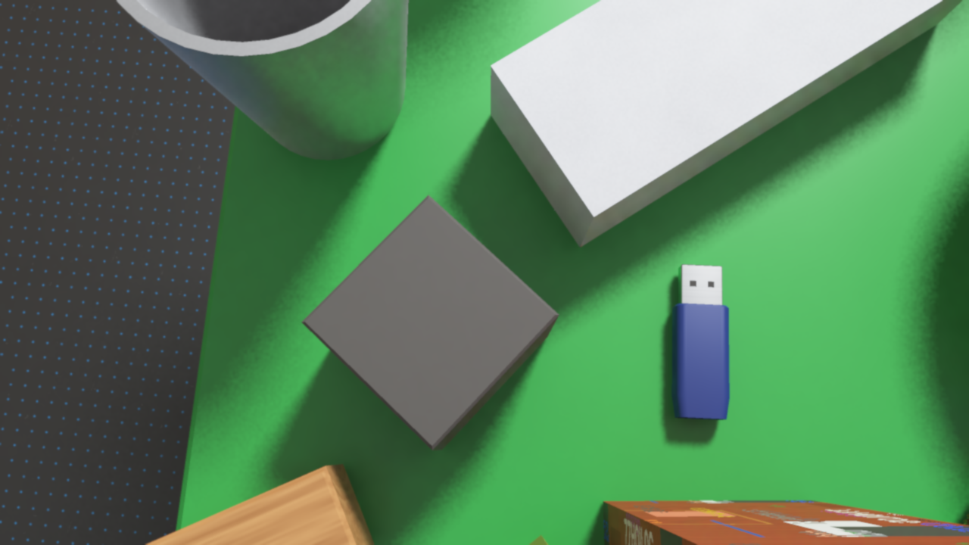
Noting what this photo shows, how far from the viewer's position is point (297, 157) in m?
0.265

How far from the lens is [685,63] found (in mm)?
234

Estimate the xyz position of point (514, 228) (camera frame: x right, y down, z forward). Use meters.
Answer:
(0.009, -0.014, 0.260)

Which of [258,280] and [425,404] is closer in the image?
[425,404]

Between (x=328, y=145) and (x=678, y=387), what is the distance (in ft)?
0.401

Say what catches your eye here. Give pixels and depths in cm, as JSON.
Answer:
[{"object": "cube", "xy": [432, 323], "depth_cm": 20.9}]

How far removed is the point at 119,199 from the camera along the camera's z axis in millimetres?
1068

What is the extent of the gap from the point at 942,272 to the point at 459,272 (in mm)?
151

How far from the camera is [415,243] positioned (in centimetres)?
21.3

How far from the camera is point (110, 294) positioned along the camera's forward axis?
1.044m

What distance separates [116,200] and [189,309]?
0.172 m

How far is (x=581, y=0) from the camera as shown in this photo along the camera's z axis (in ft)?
0.905

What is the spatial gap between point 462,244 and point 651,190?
0.061m

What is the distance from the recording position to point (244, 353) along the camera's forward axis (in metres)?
0.253

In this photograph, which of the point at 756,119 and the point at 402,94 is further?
the point at 402,94

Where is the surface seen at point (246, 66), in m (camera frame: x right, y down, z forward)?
(-0.050, -0.043, 0.178)

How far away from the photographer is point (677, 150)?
229 millimetres

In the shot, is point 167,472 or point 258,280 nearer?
point 258,280
